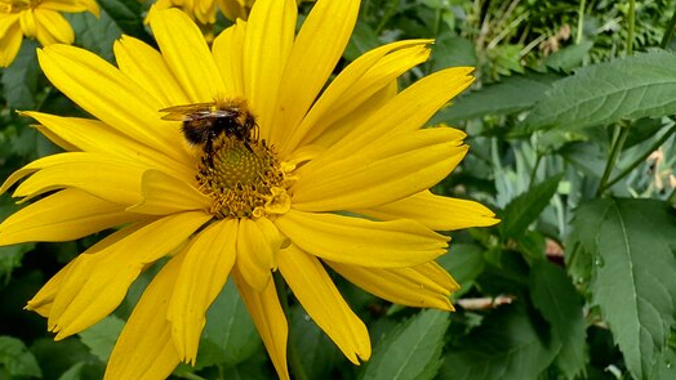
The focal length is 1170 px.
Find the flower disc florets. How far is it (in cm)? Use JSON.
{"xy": [243, 179], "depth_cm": 17.3}
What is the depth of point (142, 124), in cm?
17.2
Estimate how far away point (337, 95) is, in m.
0.17
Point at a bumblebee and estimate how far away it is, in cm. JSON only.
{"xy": [213, 121], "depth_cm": 16.9}
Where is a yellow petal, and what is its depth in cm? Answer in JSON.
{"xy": [315, 52], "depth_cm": 16.7}
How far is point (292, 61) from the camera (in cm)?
17.0
